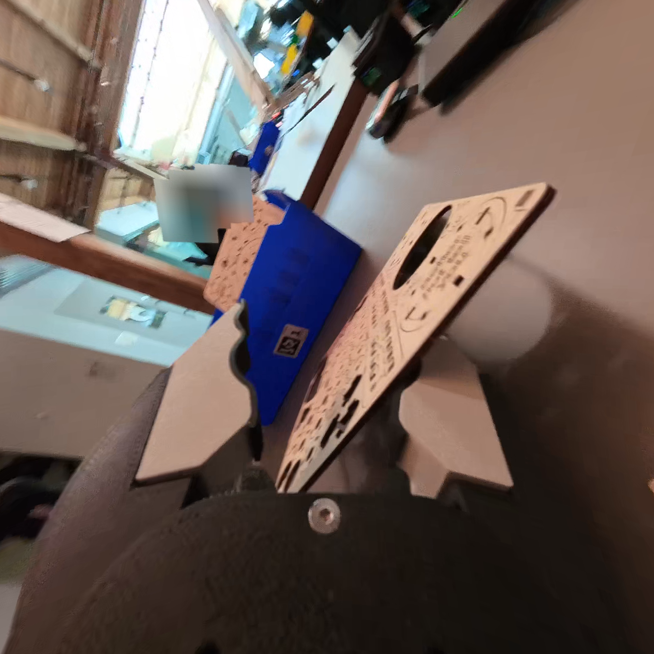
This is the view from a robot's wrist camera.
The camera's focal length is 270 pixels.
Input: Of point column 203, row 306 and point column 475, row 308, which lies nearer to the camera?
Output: Point column 475, row 308
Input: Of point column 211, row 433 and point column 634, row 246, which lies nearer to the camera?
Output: Point column 211, row 433
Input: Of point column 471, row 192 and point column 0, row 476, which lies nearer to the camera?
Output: Point column 471, row 192
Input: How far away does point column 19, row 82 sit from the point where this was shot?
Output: About 3287mm
